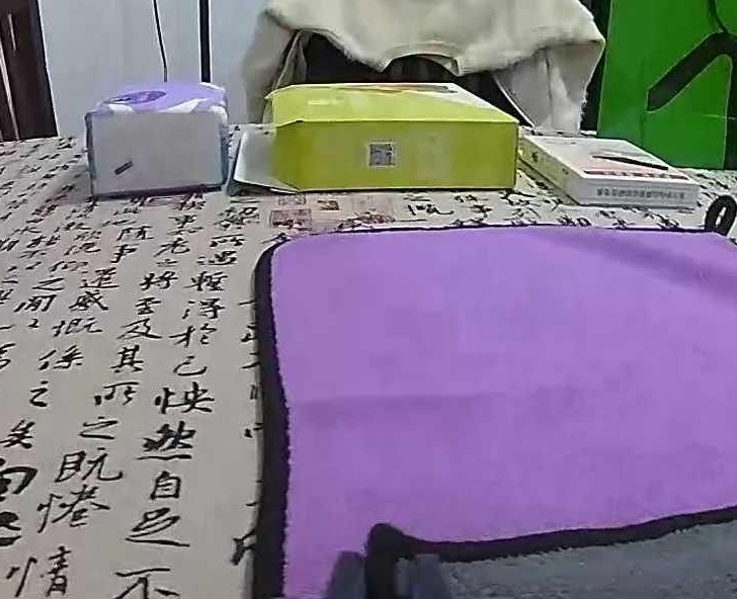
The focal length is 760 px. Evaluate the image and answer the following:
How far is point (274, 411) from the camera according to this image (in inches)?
9.90

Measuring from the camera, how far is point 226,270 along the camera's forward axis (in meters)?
0.377

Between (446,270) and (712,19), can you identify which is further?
(712,19)

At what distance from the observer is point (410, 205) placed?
489 millimetres

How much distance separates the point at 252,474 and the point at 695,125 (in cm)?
57.3

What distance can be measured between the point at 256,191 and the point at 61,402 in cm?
28.2

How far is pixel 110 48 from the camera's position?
1.600 m

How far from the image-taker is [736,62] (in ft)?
2.015

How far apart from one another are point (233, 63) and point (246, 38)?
7.1 centimetres

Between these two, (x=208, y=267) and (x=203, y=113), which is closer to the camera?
(x=208, y=267)

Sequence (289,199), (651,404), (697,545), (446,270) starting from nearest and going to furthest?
1. (697,545)
2. (651,404)
3. (446,270)
4. (289,199)

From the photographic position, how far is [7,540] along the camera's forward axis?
19.1cm

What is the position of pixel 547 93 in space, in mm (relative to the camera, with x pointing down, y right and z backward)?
(-414, 349, -1437)

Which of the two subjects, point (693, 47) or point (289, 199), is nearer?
point (289, 199)

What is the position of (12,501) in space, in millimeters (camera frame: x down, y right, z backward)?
(59, -109, -207)

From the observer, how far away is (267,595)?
0.576ft

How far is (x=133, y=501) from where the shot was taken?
0.210m

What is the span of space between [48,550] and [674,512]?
0.181 m

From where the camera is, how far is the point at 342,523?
20.1cm

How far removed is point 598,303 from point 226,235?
213 millimetres

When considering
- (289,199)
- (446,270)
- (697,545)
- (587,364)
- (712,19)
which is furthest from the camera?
(712,19)

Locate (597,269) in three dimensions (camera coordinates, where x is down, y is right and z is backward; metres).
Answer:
(-0.017, 0.116, -0.373)

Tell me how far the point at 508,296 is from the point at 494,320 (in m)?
0.028
